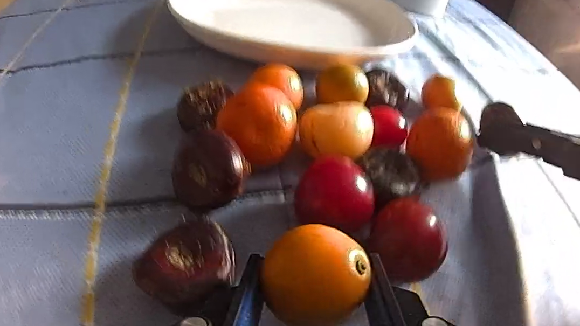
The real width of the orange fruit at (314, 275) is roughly 3.4cm.
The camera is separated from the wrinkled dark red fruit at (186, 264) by 12.3cm.
